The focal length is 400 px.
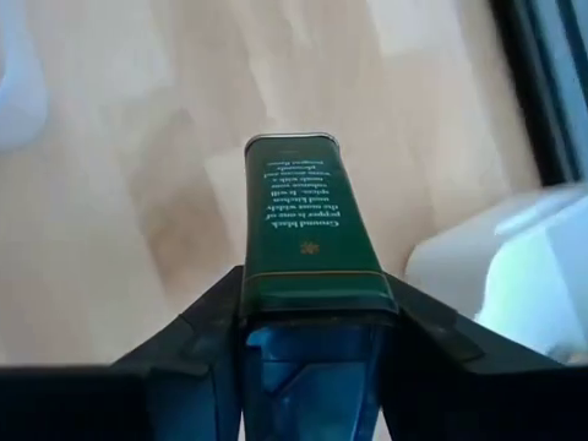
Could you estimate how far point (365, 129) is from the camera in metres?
0.27

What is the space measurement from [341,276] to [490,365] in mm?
29

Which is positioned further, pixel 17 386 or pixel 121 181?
pixel 121 181

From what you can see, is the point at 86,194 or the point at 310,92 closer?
the point at 86,194

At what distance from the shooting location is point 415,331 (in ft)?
0.24

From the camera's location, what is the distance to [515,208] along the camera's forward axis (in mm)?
273

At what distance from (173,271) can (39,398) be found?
0.21 m

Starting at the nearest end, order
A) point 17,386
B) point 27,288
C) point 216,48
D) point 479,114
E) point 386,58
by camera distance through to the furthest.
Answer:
point 17,386, point 27,288, point 216,48, point 386,58, point 479,114

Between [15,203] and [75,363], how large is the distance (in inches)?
3.74

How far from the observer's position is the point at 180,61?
0.23 m

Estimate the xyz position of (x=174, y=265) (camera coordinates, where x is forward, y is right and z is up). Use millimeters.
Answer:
(232, -71, -27)

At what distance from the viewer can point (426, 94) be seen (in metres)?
0.29

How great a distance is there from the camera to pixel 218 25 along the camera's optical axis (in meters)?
0.24

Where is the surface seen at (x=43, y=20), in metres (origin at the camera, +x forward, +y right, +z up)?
(0.210, -0.141, 0.113)

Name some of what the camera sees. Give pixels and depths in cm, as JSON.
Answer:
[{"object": "green tin", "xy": [304, 221], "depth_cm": 9.4}]

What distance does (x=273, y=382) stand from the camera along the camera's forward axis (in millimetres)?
77

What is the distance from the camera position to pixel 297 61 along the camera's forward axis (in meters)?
0.26
